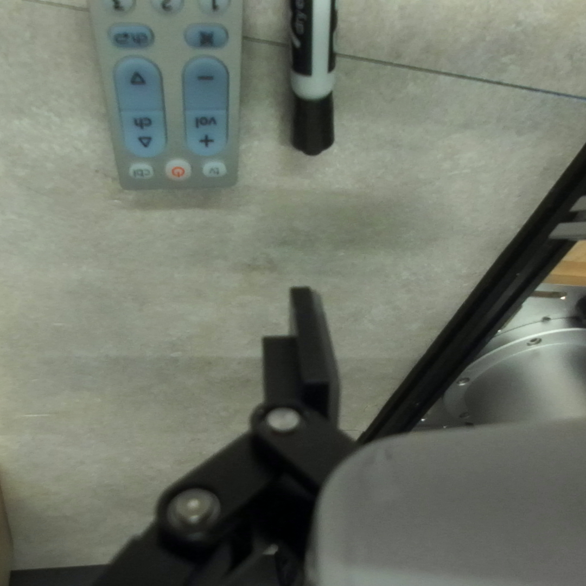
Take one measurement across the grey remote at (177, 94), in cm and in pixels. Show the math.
Physical span ~ 4.6 cm
Edge pixels: (104, 94), (239, 94)
Apparent span = 239 - 104 = 135 px
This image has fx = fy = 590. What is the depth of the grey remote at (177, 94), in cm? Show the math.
Depth = focal length * physical span / apparent span = 590 * 4.6 / 135 = 20.1 cm
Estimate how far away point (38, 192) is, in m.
0.253
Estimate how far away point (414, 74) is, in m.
0.231
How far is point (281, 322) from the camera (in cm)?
34.7
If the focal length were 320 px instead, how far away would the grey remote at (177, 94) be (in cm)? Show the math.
Depth = focal length * physical span / apparent span = 320 * 4.6 / 135 = 10.9 cm
